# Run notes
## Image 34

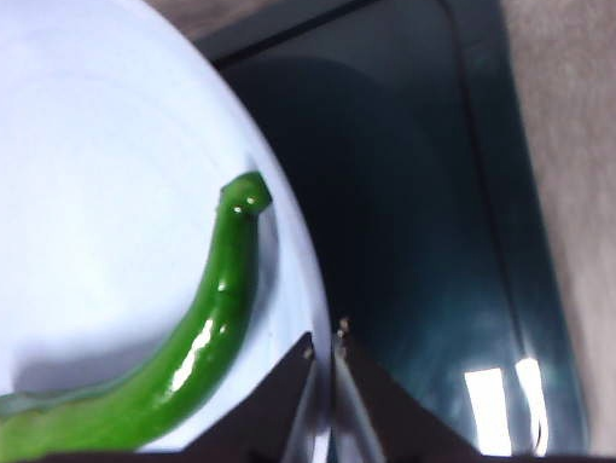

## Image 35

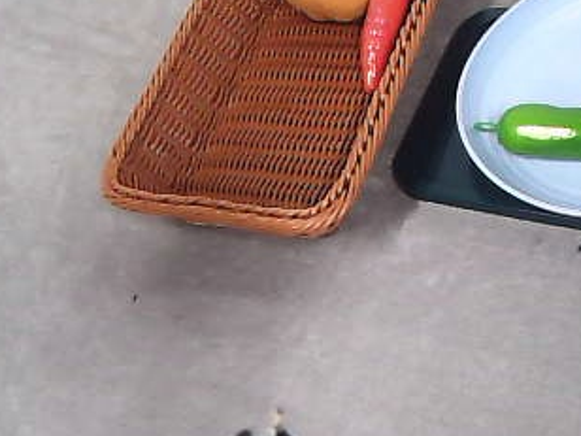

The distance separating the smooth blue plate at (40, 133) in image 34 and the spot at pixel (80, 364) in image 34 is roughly 8 centimetres.
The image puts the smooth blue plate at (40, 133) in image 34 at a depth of 18 centimetres.
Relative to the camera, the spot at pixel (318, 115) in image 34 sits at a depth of 17 centimetres.
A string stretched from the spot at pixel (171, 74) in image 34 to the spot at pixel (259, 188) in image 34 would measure 4 centimetres.
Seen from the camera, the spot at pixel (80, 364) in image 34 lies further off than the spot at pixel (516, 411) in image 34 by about 5 centimetres.
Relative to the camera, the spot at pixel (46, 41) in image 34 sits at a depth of 16 centimetres.
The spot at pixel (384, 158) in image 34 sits 16 centimetres from the camera.
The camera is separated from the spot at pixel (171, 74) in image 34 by 15 centimetres.
